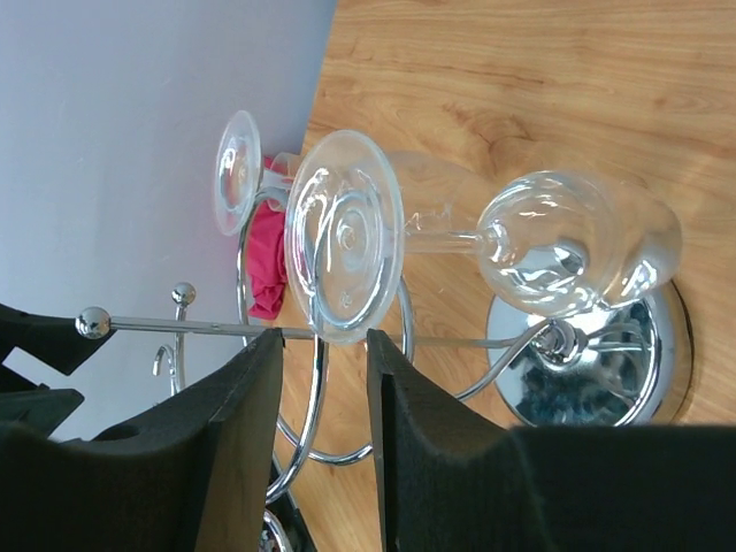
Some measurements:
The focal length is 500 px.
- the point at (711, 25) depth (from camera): 29cm
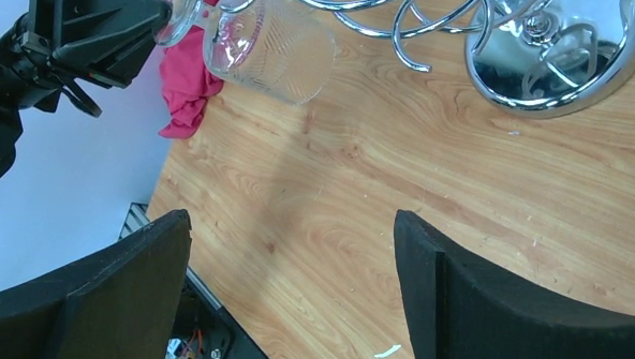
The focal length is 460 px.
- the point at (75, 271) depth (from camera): 9cm
